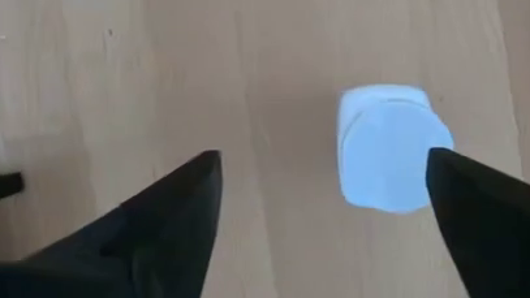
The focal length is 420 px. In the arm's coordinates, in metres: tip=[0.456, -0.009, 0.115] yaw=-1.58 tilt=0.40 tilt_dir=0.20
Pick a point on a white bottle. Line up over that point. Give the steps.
White bottle: at (392, 147)
Going straight down, the gripper lands at: (331, 152)
Error right in the image: about 0.021 m
Error up in the image: about 0.002 m
Image right, in the arm's axes = (cos(yaw), sin(yaw)) = (cos(-1.58), sin(-1.58)) = (-0.009, -1.000)
Image up, in the arm's axes = (-sin(yaw), cos(yaw)) = (1.000, -0.009)
Move = error right * image right + error up * image up = 0.021 * (-0.009, -1.000) + 0.002 * (1.000, -0.009) = (0.002, -0.021) m
New position = tip + move = (0.456, -0.009) + (0.002, -0.021) = (0.458, -0.030) m
Length of the move = sqrt(0.002^2 + (-0.021)^2) = 0.021 m
Lined up before the move (within 0.02 m)? 0.021 >= 0.02, so no
